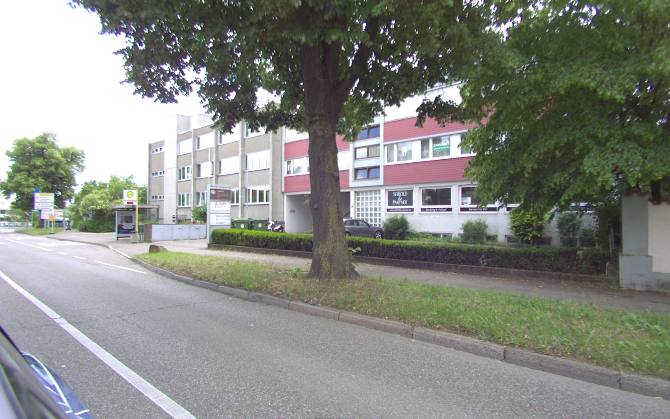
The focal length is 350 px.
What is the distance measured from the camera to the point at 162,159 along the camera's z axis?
47.6 meters

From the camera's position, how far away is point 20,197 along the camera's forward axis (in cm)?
5139

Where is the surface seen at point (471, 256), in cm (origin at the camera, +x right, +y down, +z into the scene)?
(381, 127, 939)

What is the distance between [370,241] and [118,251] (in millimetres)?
15653

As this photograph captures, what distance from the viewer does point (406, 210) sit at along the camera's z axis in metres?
24.0

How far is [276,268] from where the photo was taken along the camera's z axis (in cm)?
1024

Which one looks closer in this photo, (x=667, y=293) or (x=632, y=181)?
(x=632, y=181)

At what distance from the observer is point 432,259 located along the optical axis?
10125 millimetres

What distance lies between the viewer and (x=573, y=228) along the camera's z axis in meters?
16.7

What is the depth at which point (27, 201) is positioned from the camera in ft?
165

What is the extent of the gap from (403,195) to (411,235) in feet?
9.74

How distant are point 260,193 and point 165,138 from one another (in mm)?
19517

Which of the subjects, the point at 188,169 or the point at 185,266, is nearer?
the point at 185,266

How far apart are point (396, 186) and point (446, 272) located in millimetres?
15288

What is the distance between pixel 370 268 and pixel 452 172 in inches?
525

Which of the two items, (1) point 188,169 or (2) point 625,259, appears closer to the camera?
(2) point 625,259

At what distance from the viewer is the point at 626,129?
6222mm

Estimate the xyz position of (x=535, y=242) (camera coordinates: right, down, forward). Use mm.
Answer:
(10648, 1747, 18070)

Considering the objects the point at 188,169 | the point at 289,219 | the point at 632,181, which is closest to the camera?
the point at 632,181

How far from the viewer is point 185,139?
43404 mm

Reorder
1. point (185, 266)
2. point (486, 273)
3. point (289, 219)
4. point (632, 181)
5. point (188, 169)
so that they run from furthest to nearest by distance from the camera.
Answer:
point (188, 169) > point (289, 219) > point (185, 266) > point (486, 273) > point (632, 181)

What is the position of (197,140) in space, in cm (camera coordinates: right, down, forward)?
(-1581, -788, 4158)

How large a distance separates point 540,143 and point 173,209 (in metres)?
44.4
